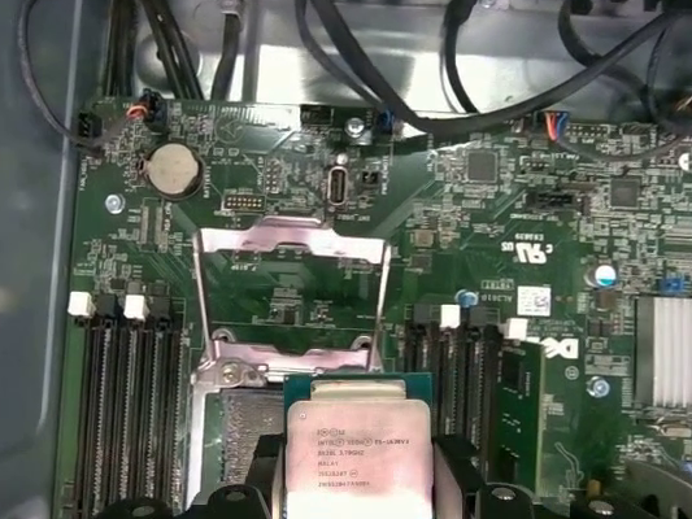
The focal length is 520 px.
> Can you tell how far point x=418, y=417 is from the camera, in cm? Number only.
15.6
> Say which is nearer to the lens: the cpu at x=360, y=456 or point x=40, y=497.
cpu at x=360, y=456
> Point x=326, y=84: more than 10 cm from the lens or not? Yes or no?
yes
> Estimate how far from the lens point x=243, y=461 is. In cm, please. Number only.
19.4
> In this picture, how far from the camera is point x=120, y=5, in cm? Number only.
22.3
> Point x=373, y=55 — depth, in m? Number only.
0.225
